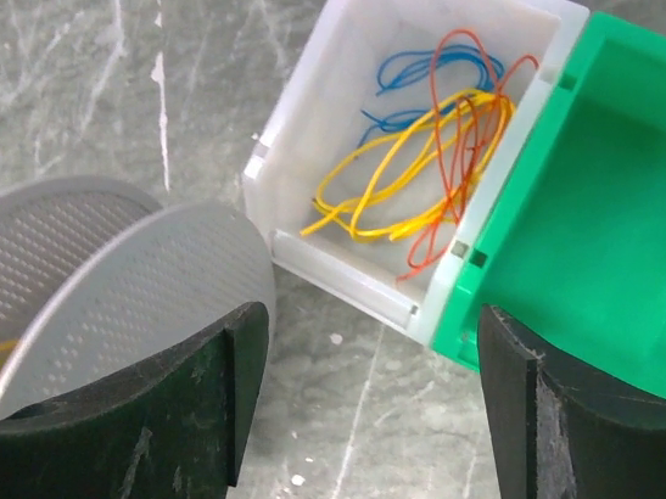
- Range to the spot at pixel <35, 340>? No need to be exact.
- about 174 mm
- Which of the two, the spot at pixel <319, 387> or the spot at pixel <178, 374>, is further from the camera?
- the spot at pixel <319, 387>
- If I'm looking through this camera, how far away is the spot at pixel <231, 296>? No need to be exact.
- about 280 mm
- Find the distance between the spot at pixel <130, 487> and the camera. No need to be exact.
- about 74 mm
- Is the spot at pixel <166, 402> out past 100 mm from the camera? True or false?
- false
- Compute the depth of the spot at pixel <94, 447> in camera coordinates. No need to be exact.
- about 66 mm
